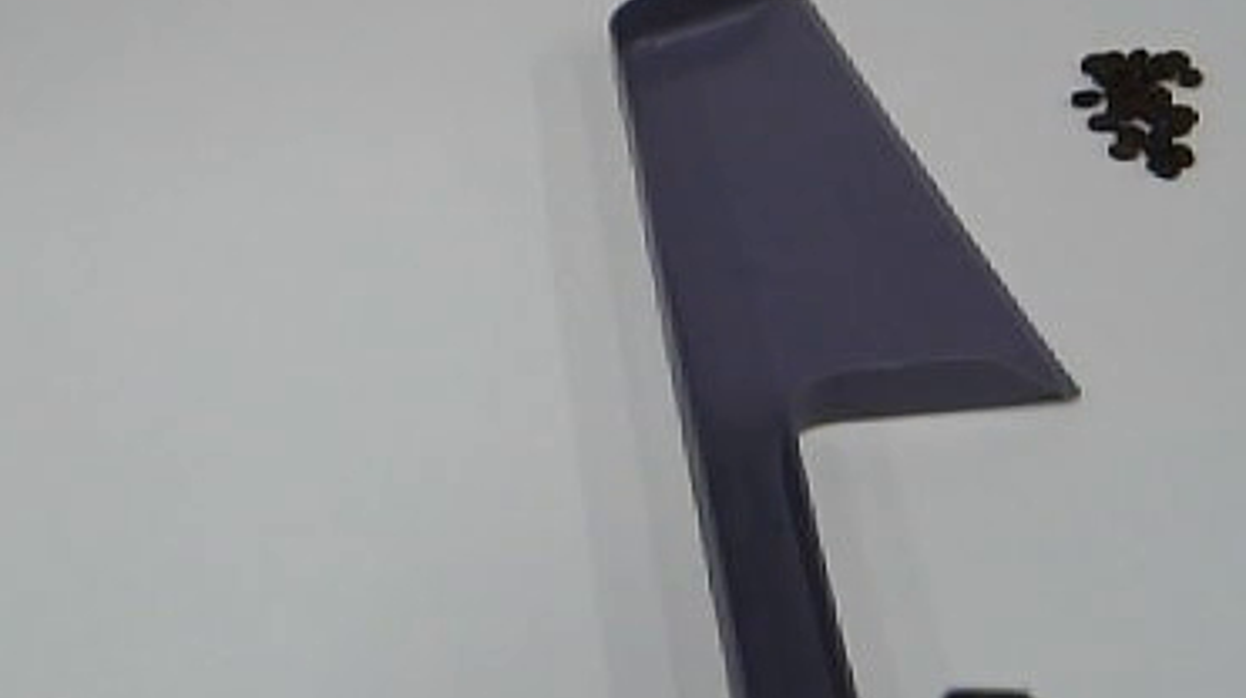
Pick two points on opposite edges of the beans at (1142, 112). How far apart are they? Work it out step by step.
Actual size ≈ 3.9 cm
Edge pixels: (1072, 106), (1195, 117)
Apparent size = sqrt((1195 - 1072)^2 + (117 - 106)^2) = 123 px
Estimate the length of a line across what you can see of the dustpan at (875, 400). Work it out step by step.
Actual size ≈ 11.3 cm
Edge pixels: (686, 436), (1062, 366)
Apparent size = sqrt((1062 - 686)^2 + (436 - 366)^2) = 382 px
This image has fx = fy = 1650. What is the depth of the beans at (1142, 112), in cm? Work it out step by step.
Depth = focal length * actual size / apparent size = 1650 * 3.9 / 123 = 52.3 cm
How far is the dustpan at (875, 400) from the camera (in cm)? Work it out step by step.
Depth = focal length * actual size / apparent size = 1650 * 11.3 / 382 = 48.8 cm
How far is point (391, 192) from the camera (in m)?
0.550
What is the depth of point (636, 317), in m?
0.508
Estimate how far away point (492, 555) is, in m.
0.452
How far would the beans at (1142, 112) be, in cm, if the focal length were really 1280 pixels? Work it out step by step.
Depth = focal length * actual size / apparent size = 1280 * 3.9 / 123 = 40.6 cm
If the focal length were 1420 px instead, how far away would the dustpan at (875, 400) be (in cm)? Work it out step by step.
Depth = focal length * actual size / apparent size = 1420 * 11.3 / 382 = 42.0 cm
